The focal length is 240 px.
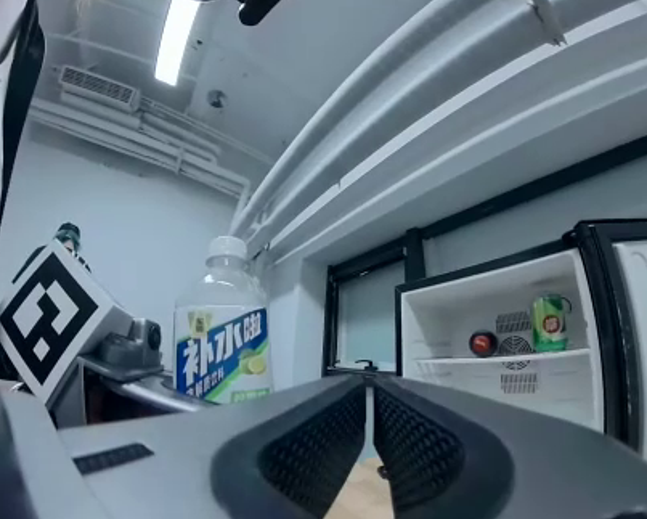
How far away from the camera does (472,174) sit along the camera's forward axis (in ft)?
2.92

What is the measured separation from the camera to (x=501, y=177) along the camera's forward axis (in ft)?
2.85

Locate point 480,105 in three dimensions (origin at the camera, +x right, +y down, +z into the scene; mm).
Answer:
(642, -675, 792)

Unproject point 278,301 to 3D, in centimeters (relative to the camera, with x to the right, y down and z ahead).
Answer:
(-41.3, 37.7, 222.0)

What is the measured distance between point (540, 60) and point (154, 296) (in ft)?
9.96

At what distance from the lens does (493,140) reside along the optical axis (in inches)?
31.40

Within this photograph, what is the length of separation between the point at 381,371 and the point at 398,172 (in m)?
1.19

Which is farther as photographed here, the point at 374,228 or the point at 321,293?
the point at 321,293

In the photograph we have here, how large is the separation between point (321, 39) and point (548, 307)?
7.577ft

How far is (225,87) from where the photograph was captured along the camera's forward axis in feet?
6.91

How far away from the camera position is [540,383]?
1.200 feet

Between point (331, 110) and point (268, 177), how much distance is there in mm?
630

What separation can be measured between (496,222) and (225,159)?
2.75 metres

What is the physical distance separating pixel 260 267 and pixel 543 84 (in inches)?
98.94

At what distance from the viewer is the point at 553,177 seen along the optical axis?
76.2 cm

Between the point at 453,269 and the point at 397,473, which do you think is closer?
the point at 397,473

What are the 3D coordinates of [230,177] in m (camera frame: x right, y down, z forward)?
(-1.014, -0.864, 2.536)

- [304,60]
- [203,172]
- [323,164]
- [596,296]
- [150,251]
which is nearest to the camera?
[596,296]

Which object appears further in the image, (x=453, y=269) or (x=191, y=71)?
(x=191, y=71)

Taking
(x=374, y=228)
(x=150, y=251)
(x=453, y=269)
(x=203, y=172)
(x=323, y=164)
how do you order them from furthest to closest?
(x=203, y=172) → (x=150, y=251) → (x=374, y=228) → (x=323, y=164) → (x=453, y=269)

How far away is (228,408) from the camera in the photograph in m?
0.08

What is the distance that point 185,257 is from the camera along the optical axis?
2380 millimetres

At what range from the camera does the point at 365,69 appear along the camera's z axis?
2.497 feet
